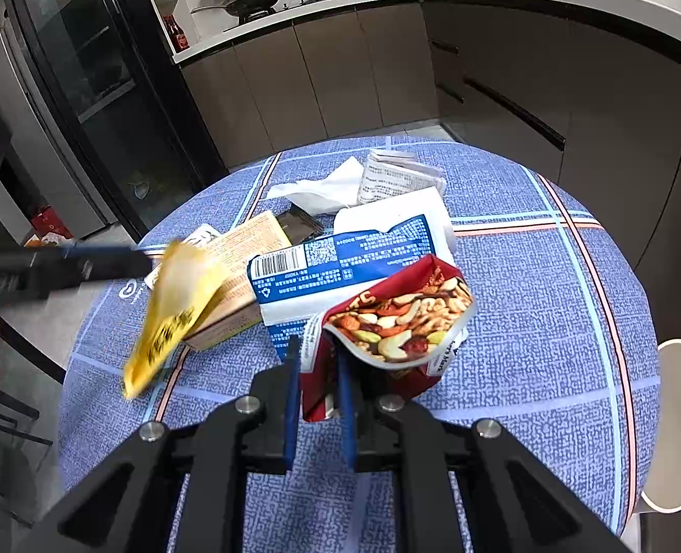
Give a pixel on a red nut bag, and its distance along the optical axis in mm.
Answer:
(402, 328), 95 mm

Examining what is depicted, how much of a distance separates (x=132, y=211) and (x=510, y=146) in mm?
1370

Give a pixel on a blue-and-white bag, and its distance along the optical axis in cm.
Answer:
(345, 261), 18.5 cm

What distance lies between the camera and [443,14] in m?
0.904

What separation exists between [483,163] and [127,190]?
1.186 m

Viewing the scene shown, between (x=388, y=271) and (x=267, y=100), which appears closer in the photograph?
(x=388, y=271)

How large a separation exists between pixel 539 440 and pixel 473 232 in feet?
0.563

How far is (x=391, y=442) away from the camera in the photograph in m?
0.070

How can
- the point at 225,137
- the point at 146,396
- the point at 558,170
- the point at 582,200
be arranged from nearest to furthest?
the point at 146,396 → the point at 582,200 → the point at 558,170 → the point at 225,137

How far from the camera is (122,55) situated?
94.7cm

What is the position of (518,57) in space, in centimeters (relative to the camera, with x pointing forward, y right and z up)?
(61.6, 50.9, 59.7)

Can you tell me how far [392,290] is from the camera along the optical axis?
0.112m

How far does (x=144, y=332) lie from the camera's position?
19.6cm

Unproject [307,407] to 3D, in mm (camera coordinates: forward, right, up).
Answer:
(109, -11, -48)

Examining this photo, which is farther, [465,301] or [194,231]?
[194,231]

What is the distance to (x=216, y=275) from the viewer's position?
212 millimetres

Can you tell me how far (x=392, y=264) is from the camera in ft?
0.602

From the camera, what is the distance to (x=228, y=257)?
9.24 inches

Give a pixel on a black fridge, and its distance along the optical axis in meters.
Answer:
(89,77), 0.824 meters

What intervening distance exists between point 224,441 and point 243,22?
1.890 metres
